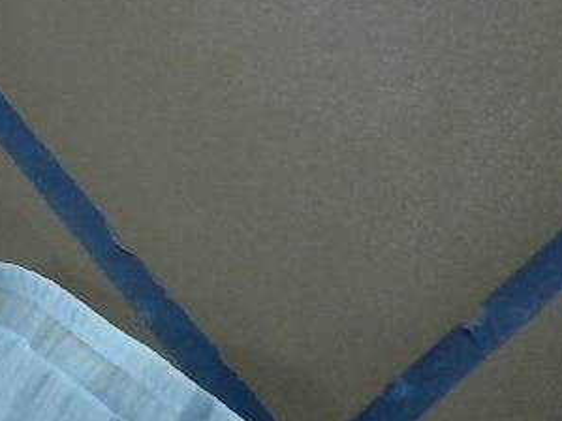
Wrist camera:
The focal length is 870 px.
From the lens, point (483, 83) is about 22.0 centimeters away.
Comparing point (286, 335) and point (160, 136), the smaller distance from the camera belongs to point (286, 335).
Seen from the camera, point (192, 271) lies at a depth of 22.2 centimeters.
